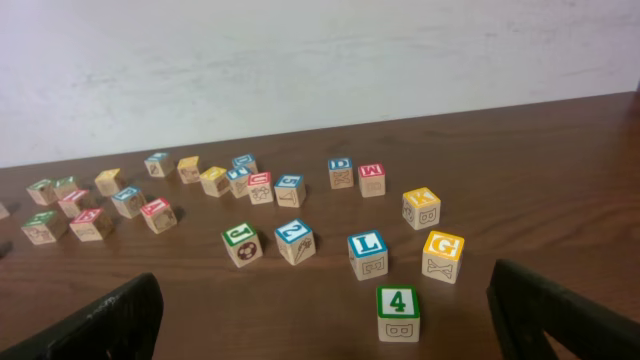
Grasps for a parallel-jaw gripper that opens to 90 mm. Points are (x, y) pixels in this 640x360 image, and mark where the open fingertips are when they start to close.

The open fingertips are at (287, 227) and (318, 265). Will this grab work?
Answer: Yes

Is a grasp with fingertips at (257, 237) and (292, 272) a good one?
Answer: No

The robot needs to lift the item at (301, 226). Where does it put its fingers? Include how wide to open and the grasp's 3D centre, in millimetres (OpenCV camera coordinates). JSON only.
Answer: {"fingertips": [[275, 260], [316, 235]], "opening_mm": 53, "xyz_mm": [-21, 73, 343]}

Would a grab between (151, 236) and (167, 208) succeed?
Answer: Yes

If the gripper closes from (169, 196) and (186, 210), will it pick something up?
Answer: No

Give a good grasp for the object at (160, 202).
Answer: [[139, 234], [185, 213]]

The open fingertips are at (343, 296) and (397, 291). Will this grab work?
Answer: No

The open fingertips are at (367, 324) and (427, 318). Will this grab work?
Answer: Yes

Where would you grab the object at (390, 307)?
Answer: [[364, 319], [430, 319]]

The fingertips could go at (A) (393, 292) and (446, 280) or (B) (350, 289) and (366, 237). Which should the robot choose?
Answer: B

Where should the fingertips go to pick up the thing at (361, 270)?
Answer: [[341, 268], [393, 255]]

